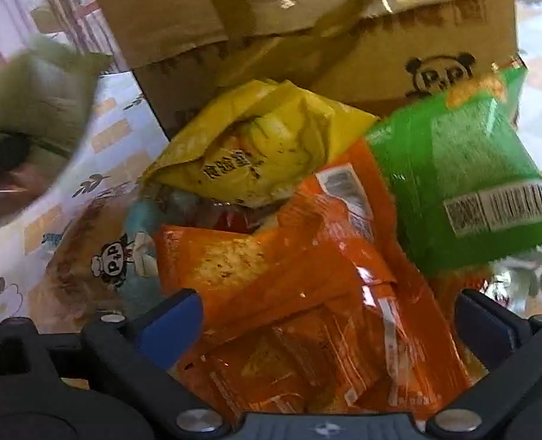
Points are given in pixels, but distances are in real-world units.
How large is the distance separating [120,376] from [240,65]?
26.8cm

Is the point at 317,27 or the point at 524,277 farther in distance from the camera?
the point at 317,27

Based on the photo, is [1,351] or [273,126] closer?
[1,351]

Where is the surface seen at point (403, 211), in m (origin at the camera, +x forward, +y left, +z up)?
(0.193, -0.059, 0.004)

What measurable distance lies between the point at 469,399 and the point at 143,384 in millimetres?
54

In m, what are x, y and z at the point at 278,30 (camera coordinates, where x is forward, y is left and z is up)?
(0.272, -0.003, 0.123)

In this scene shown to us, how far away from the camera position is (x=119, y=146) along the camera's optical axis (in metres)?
0.480

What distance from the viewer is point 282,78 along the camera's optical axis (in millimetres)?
305

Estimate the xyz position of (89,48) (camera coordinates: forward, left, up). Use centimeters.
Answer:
(76.3, 36.2, 32.2)

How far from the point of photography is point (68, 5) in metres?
0.703

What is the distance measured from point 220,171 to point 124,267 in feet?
0.276

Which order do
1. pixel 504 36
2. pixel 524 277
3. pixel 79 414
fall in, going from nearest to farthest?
pixel 79 414 → pixel 524 277 → pixel 504 36

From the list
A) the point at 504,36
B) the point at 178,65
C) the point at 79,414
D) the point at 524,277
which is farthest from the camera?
the point at 178,65

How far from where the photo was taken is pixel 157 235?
0.874 feet

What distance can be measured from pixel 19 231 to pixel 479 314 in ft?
1.544

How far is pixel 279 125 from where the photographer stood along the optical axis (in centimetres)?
24.8

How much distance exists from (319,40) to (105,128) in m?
0.359

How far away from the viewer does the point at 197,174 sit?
0.877 ft

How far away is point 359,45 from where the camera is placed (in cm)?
27.0

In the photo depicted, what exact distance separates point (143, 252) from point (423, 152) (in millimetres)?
174

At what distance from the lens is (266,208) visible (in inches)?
10.76

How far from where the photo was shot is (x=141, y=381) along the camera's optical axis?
2.82 inches

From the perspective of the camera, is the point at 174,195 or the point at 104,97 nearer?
the point at 174,195
